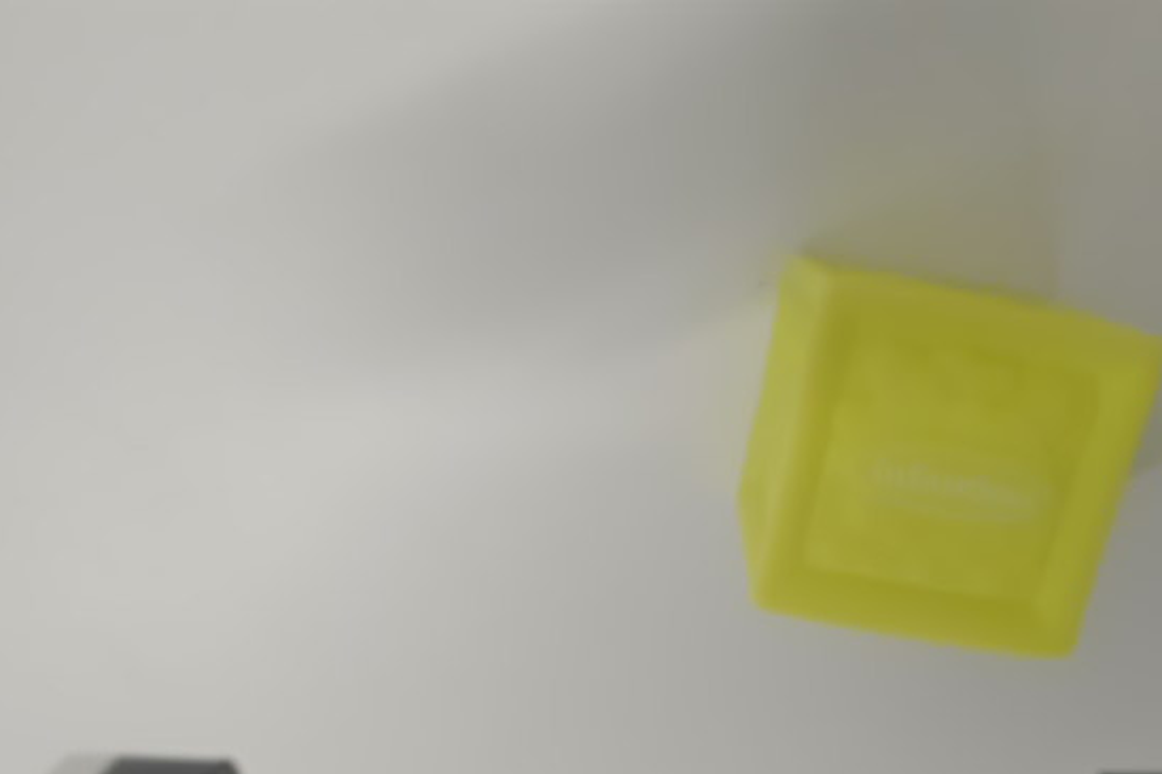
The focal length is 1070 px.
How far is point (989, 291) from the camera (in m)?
0.208
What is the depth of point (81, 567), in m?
0.227
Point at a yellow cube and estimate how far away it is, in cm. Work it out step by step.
Location: (946, 433)
Edges: (909, 636), (979, 293)
Apparent size = sqrt((979 - 909)**2 + (636 - 293)**2) = 350 px
True size ~ 5.5 cm
Depth = focal length * true size / apparent size = 1070 * 5.5 / 350 = 16.8 cm
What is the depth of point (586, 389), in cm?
21.4
